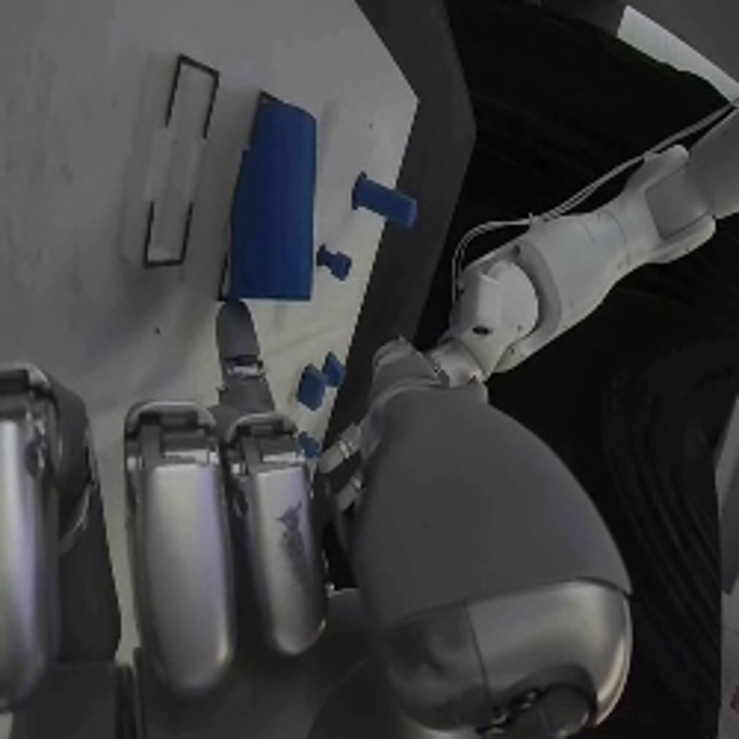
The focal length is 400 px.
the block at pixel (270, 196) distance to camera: 13 centimetres
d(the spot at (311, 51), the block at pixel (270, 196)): 8 centimetres
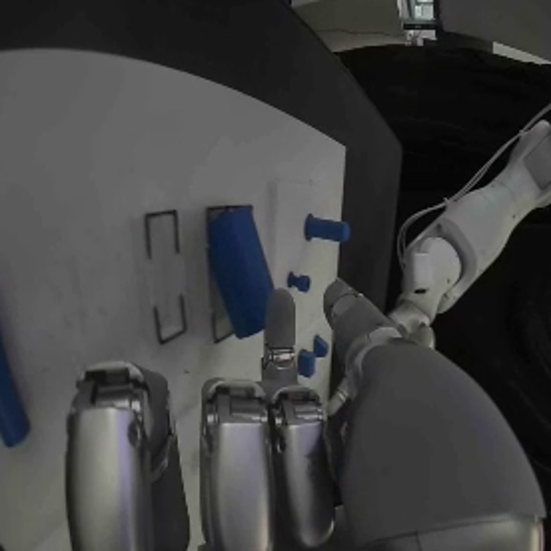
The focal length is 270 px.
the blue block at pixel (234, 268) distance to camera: 16 centimetres
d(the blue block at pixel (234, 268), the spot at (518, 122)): 145 centimetres
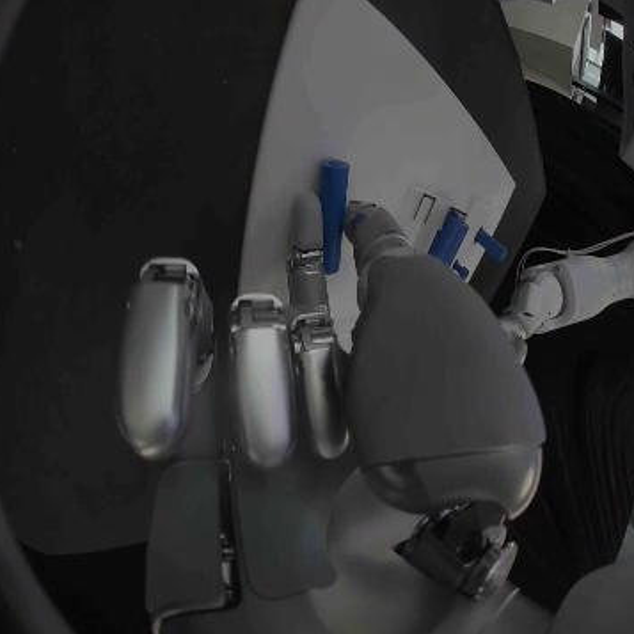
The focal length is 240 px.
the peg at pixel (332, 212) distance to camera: 12 centimetres
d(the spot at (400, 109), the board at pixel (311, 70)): 6 centimetres
